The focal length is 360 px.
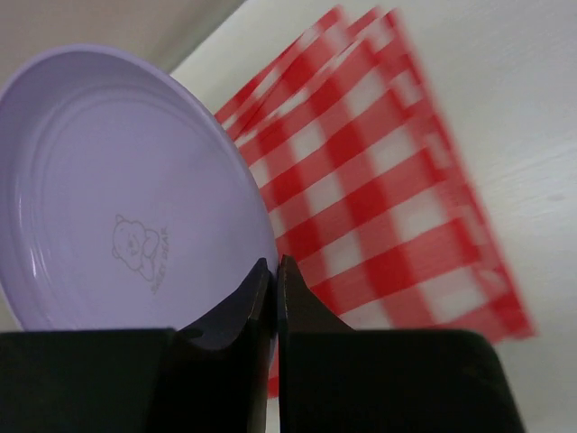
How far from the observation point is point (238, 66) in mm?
392

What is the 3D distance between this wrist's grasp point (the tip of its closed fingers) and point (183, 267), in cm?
5.7

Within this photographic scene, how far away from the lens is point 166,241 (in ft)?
0.592

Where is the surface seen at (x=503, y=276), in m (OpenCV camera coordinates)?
(0.132, 0.035, 0.218)

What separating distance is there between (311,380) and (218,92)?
0.416 meters

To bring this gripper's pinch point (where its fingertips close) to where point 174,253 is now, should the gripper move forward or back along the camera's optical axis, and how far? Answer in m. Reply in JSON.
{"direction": "forward", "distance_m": 0.030}

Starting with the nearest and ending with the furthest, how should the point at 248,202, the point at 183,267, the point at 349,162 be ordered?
the point at 248,202, the point at 183,267, the point at 349,162

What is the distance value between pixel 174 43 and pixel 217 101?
0.399ft

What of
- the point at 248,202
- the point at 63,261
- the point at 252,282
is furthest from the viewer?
the point at 63,261

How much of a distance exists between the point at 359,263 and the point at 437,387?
23.9 centimetres

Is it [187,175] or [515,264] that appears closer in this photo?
[187,175]

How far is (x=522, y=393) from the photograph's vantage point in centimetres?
21.8

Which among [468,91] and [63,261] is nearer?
[63,261]

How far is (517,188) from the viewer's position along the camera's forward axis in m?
0.230

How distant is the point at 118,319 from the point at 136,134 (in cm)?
10.5

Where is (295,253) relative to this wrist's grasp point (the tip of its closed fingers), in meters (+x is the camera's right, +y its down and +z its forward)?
(0.010, 0.010, 0.161)

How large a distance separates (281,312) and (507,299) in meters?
0.183

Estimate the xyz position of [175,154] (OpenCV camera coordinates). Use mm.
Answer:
(-53, -30, 165)

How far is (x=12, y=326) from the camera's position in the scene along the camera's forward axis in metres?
0.684

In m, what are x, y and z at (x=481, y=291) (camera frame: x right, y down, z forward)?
(0.114, 0.043, 0.210)

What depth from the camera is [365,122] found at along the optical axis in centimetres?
28.2

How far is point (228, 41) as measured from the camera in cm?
40.7

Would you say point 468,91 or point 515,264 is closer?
point 515,264

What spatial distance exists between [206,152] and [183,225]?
4.0 cm

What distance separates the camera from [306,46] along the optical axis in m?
0.330

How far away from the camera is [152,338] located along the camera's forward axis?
0.033 meters

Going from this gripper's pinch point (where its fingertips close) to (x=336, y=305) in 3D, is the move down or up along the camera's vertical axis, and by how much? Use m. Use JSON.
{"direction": "down", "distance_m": 0.046}
